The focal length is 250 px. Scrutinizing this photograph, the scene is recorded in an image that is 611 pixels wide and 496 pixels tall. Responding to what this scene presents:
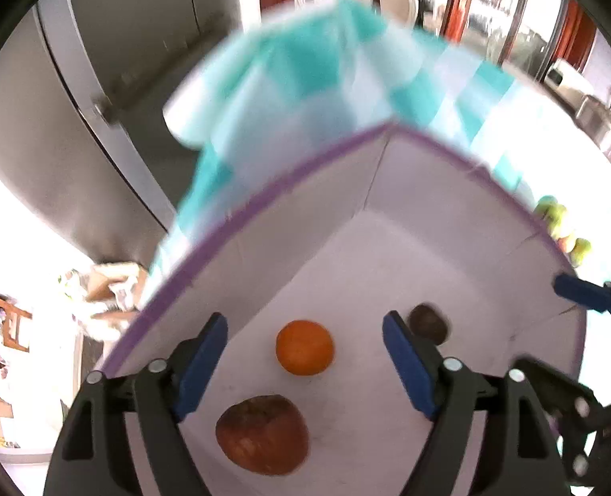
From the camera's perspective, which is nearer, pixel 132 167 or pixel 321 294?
pixel 321 294

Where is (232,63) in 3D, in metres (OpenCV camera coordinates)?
(-0.048, -0.121, 0.122)

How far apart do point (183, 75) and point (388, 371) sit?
0.585 m

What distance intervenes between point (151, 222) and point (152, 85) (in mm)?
310

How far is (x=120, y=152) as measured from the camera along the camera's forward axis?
11.39 inches

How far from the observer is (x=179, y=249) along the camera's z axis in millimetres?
153

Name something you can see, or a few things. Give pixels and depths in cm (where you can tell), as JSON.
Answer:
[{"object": "grey fridge door", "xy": [88, 90]}, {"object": "open purple-rimmed cardboard box", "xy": [243, 222], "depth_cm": 12.8}, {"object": "dark passion fruit", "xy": [429, 329], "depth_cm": 17.8}, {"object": "brown fruit", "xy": [263, 433], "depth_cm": 11.7}, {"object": "orange", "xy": [305, 347], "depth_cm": 16.2}]

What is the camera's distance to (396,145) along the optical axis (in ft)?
0.587

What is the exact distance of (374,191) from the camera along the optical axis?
237mm

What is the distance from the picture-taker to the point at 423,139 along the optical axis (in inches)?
6.34

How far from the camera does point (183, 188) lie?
0.465m

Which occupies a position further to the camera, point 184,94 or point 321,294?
point 321,294

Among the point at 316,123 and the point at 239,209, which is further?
the point at 316,123

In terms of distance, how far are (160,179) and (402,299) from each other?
428mm

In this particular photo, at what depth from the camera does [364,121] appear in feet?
0.592

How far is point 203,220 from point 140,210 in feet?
1.383

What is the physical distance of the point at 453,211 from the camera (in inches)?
7.49

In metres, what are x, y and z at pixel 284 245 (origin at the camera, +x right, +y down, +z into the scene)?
(-0.015, -0.002, 0.179)
